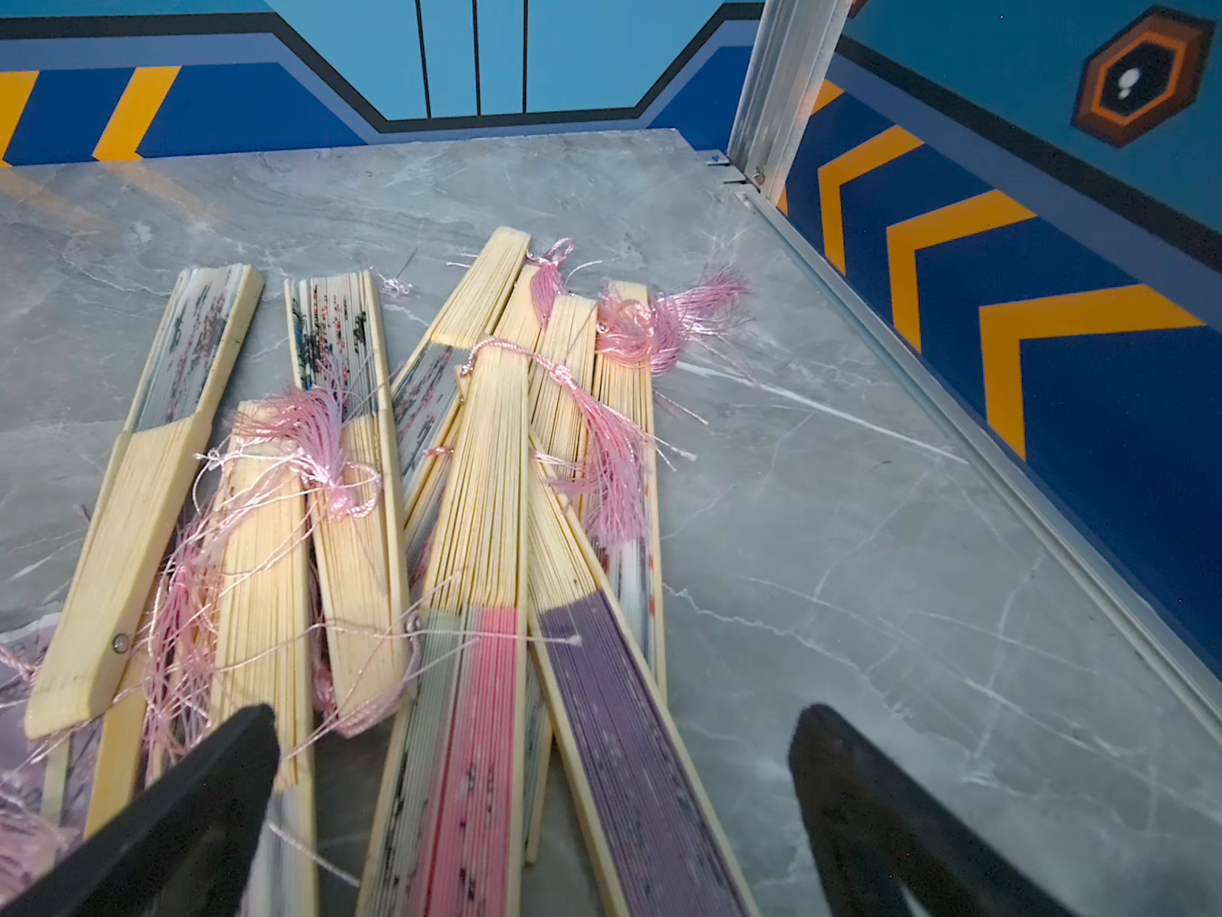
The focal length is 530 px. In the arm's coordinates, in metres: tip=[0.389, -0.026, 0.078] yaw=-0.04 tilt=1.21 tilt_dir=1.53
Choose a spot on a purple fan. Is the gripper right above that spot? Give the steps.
Purple fan: pixel (630, 741)
Spot straight below the gripper: (533, 805)
Error right in the image ≈ 0.025 m
Error up in the image ≈ 0.012 m
Image right, in the arm's axes = (cos(yaw), sin(yaw)) = (cos(-0.04), sin(-0.04)) = (0.999, -0.040)
Image up, in the arm's axes = (-sin(yaw), cos(yaw)) = (0.040, 0.999)
Move = error right * image right + error up * image up = 0.025 * (0.999, -0.040) + 0.012 * (0.040, 0.999) = (0.025, 0.011) m
Goal = tip + move = (0.389, -0.026) + (0.025, 0.011) = (0.414, -0.015) m
Length of the move = sqrt(0.025^2 + 0.011^2) = 0.027 m
Lined up (within 0.02 m)? 0.027 >= 0.02, so no
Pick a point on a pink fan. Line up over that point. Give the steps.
Pink fan: pixel (472, 749)
Spot straight below the gripper: (533, 805)
Error right in the image ≈ -0.015 m
Error up in the image ≈ 0.007 m
Image right, in the arm's axes = (cos(yaw), sin(yaw)) = (cos(-0.04), sin(-0.04)) = (0.999, -0.040)
Image up, in the arm's axes = (-sin(yaw), cos(yaw)) = (0.040, 0.999)
Move = error right * image right + error up * image up = -0.015 * (0.999, -0.040) + 0.007 * (0.040, 0.999) = (-0.015, 0.008) m
Goal = tip + move = (0.389, -0.026) + (-0.015, 0.008) = (0.374, -0.018) m
Length of the move = sqrt((-0.015)^2 + 0.008^2) = 0.017 m
Already lined up (within 0.02 m)? 0.017 < 0.02, so yes
